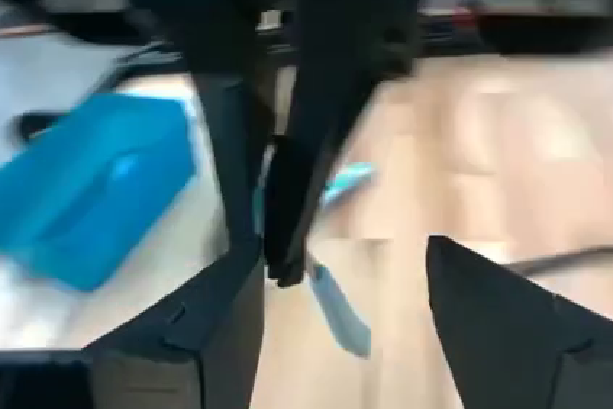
Before I do anything, I need to know how wide the blue bin is. Answer in centimetres. Digits only. 17.6
What distance is the blue bin from the camera at? Answer in centimetres. Digits only. 45.1
